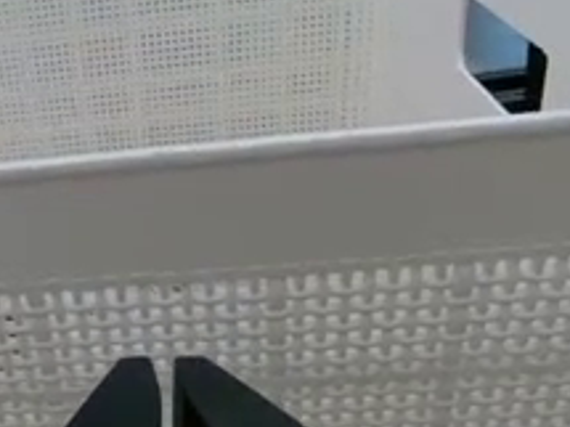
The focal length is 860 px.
The range from the camera to the spot at pixel (345, 54) is 40.7 cm.
Comparing the spot at pixel (507, 86) and the spot at pixel (216, 33), the smaller distance from the camera belongs to the spot at pixel (216, 33).
Of the spot at pixel (285, 22) and the spot at pixel (189, 245), the one in front from the camera's view is the spot at pixel (189, 245).
Looking at the spot at pixel (295, 232) and the spot at pixel (80, 3), the camera sits closer to the spot at pixel (295, 232).
The spot at pixel (189, 245) and the spot at pixel (216, 33) are 28.1 cm apart.
